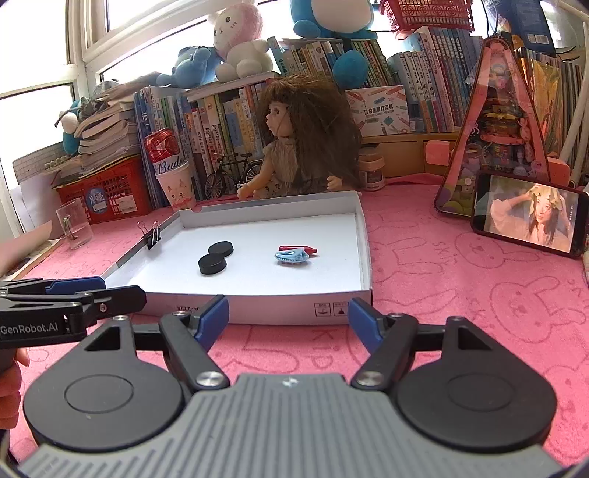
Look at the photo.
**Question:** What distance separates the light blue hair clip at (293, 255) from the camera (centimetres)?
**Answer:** 30.0

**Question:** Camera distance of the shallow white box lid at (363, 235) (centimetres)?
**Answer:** 27.9

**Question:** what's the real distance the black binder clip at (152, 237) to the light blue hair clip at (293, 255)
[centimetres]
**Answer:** 22.1

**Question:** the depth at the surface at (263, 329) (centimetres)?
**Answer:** 22.1

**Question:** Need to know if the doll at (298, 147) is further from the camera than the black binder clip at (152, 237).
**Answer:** yes

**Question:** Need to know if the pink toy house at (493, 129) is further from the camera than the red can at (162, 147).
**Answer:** no

